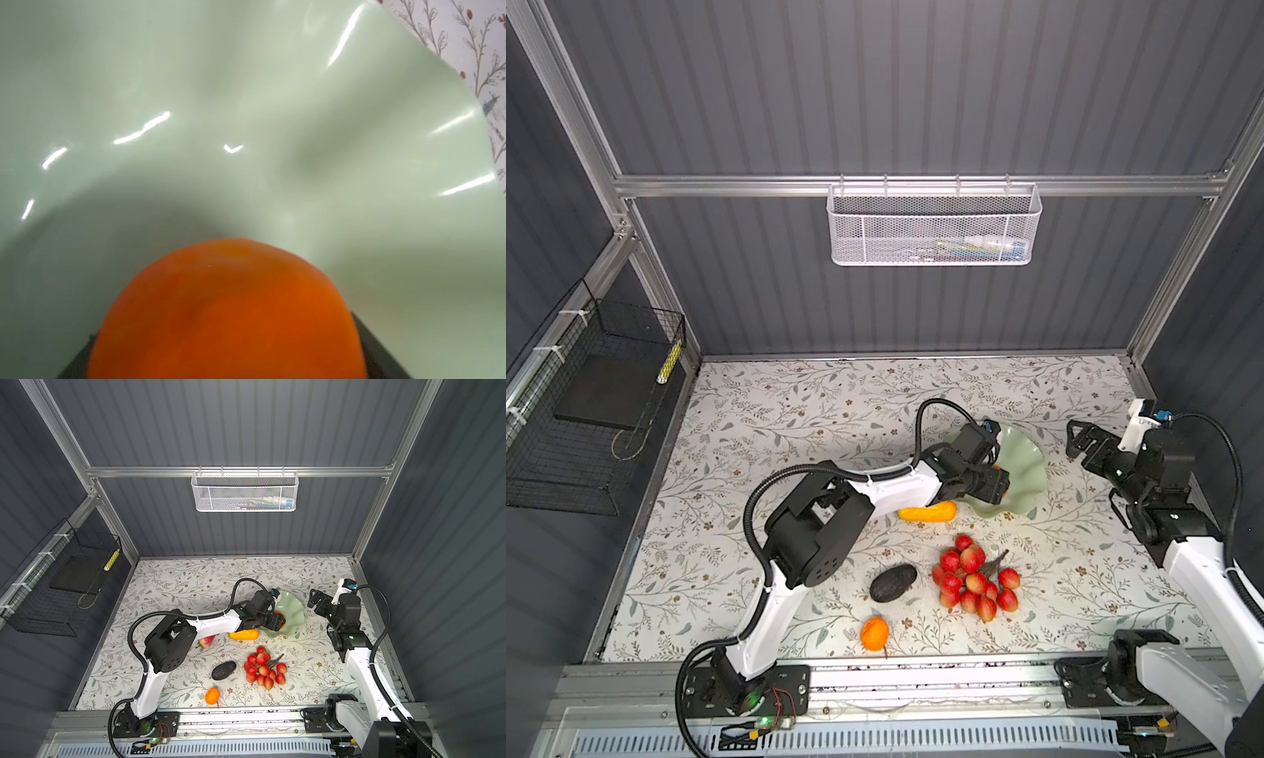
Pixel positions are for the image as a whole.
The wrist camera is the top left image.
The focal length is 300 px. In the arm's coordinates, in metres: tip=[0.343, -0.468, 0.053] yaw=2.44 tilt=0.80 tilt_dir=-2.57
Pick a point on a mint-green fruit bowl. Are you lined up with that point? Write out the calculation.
Mint-green fruit bowl: at (33, 74)
Where the gripper would land if it went straight down: (228, 331)
Gap right in the image ≈ -0.063 m
Gap up in the image ≈ 0.072 m
Image right, in the arm's axes = (cos(yaw), sin(yaw)) = (cos(2.44), sin(2.44)) = (-0.764, 0.645)
Image up, in the arm's axes = (-sin(yaw), cos(yaw)) = (-0.645, -0.764)
Move = gap right * image right + gap up * image up = -0.063 * (-0.764, 0.645) + 0.072 * (-0.645, -0.764) = (0.002, -0.096) m
Goal = tip + move = (0.343, -0.468) + (0.002, -0.096) = (0.345, -0.564) m
Distance to move = sqrt(0.002^2 + (-0.096)^2) = 0.096 m
Lined up (within 0.02 m)? 0.096 >= 0.02, so no
